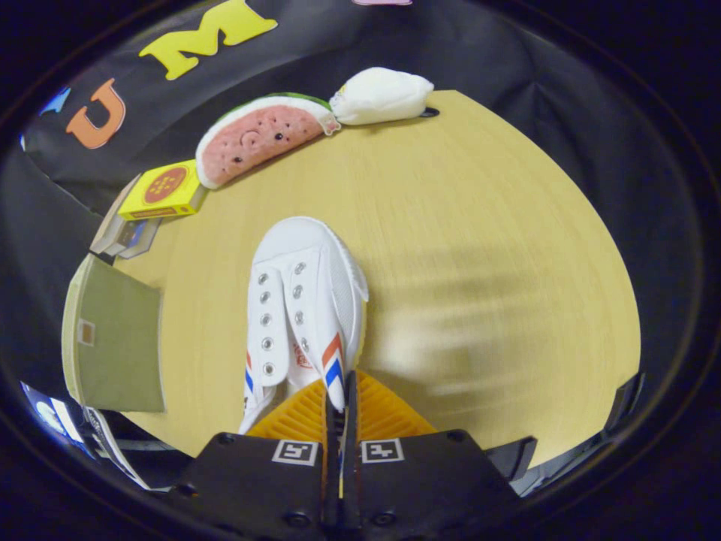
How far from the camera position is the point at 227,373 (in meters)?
0.235

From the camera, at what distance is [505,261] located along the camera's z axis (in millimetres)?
211

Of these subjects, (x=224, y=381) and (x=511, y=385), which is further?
(x=224, y=381)

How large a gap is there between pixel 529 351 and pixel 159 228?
0.766m

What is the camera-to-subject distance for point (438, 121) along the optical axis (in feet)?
1.194

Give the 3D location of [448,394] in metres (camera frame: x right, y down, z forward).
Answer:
(0.077, 0.118, 0.169)

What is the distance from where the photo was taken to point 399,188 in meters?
0.299

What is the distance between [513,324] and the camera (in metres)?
0.181

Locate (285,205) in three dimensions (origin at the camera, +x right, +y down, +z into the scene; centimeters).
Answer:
(-11.2, -11.4, 34.5)

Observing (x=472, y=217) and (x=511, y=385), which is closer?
(x=511, y=385)

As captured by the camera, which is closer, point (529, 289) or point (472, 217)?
point (529, 289)

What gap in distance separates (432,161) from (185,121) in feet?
2.375

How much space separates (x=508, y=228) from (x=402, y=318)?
6.39 inches

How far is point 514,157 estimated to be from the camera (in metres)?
0.278

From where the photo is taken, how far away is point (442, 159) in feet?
1.011

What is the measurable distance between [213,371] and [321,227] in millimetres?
253

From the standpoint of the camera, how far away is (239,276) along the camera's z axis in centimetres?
30.2
